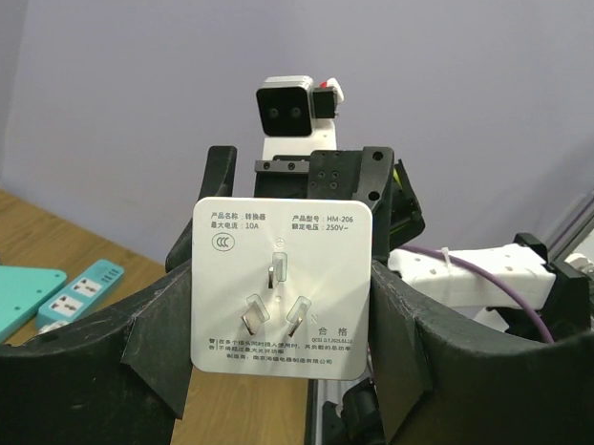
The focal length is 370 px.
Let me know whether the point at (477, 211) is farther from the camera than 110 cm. no
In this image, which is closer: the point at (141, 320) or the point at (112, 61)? the point at (141, 320)
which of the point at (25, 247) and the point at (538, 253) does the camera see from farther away The point at (25, 247) is further.
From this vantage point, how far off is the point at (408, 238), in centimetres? Roughly 35.1 cm from the viewpoint.
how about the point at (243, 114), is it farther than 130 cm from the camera no
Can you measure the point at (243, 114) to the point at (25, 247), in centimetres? roughly 44.5 cm
